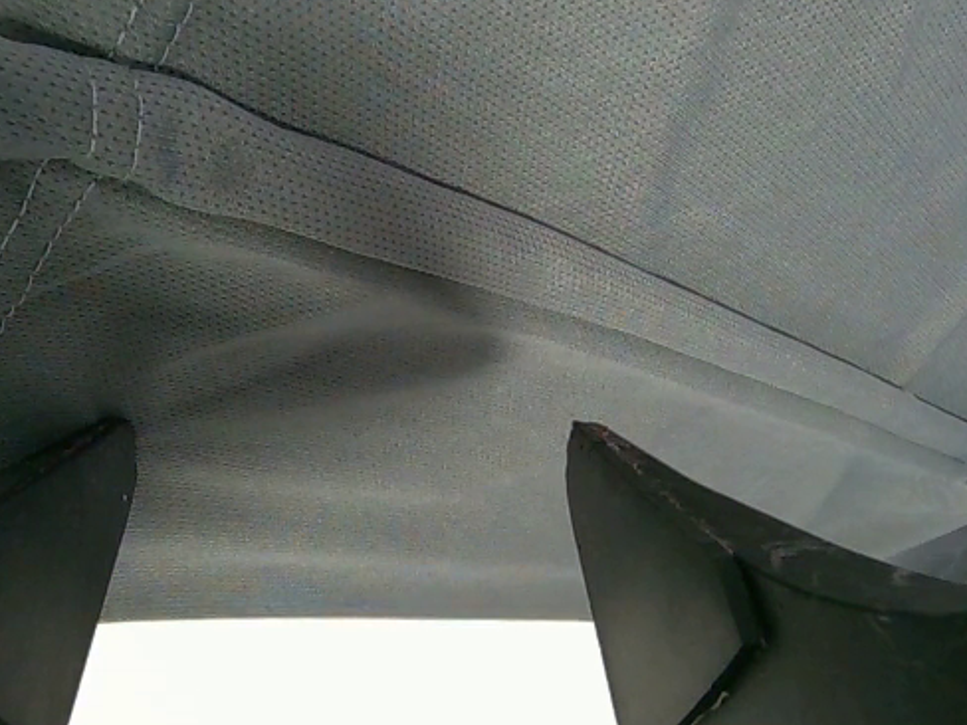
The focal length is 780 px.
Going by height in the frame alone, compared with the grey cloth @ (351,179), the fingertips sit lower.
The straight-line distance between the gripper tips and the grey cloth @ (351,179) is 2 inches.
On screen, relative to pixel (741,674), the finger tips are higher.
